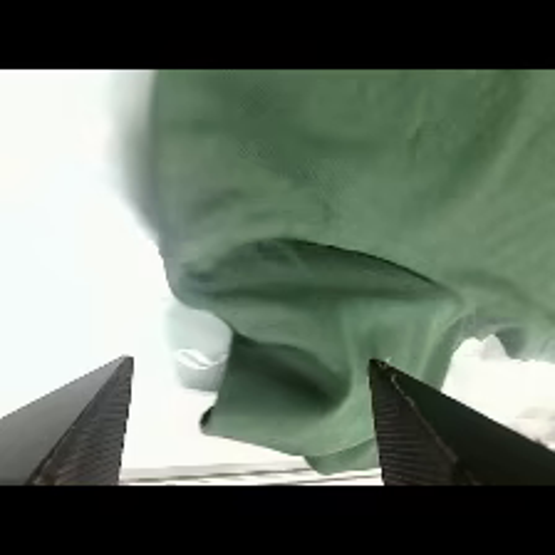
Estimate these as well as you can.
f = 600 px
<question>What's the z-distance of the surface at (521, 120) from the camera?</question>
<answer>213 millimeters.</answer>
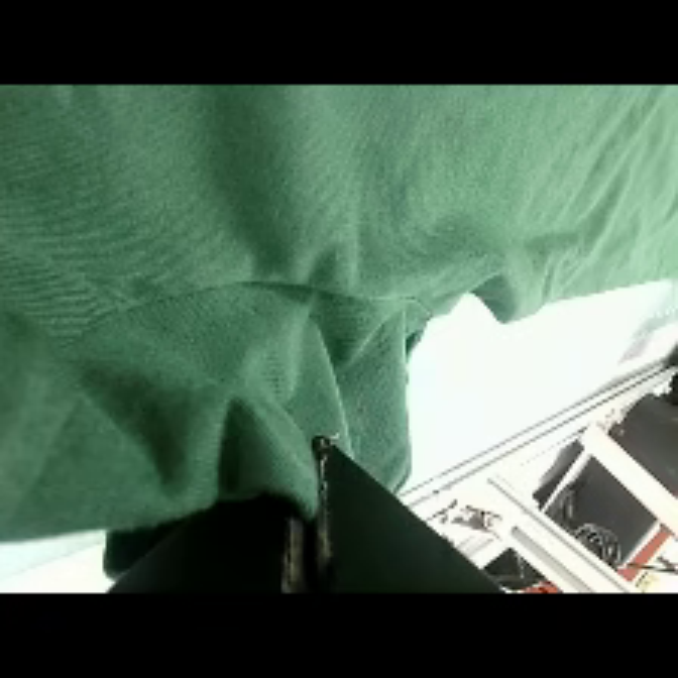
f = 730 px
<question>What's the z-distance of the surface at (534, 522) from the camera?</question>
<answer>348 millimeters.</answer>
